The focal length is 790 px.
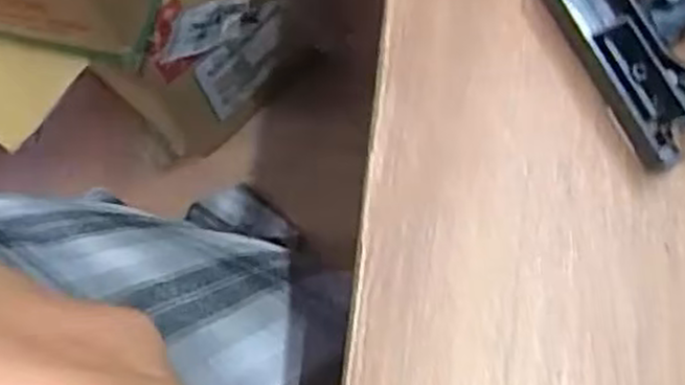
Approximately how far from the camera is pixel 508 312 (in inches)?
8.30

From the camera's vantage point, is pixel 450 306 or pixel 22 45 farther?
pixel 22 45

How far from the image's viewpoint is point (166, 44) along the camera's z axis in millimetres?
758

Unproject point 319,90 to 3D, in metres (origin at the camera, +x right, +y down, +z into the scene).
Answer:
(-0.028, -0.128, 1.000)

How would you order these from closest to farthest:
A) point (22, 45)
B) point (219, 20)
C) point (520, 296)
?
point (520, 296)
point (22, 45)
point (219, 20)

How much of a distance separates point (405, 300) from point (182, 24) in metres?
0.591

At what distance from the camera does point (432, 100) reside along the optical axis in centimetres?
22.9

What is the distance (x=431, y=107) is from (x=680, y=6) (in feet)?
0.256

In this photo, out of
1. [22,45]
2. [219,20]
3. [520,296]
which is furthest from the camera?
[219,20]

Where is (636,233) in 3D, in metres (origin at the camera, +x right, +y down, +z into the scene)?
(0.082, 0.012, 0.216)

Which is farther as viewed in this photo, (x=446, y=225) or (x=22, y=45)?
(x=22, y=45)

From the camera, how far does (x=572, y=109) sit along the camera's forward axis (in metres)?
0.227

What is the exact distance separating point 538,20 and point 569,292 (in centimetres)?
8.2

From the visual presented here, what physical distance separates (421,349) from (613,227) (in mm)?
64

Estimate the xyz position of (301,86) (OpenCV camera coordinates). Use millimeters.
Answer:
(-51, -134, 1003)

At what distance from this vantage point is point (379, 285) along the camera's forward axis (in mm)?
215

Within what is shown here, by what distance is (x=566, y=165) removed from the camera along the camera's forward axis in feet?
0.725

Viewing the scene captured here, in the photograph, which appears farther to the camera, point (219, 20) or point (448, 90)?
point (219, 20)

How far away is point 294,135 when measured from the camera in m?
1.054

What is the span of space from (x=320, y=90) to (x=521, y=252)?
802 millimetres

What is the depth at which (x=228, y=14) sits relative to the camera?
803mm

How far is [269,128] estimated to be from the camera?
105.8 centimetres

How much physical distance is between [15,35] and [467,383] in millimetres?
574
